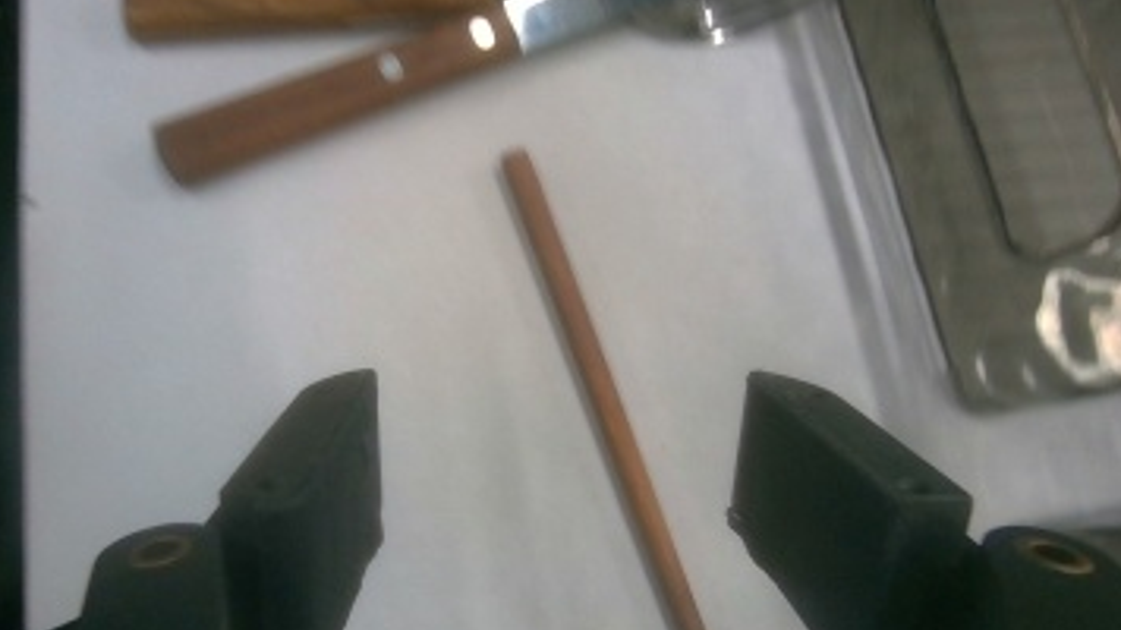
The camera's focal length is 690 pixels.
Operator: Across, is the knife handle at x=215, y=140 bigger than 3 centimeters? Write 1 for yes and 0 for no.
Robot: 0
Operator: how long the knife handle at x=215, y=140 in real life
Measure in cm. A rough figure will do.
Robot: That's around 10 centimeters.
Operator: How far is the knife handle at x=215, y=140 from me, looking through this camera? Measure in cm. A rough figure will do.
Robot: I'd estimate 17 centimeters.
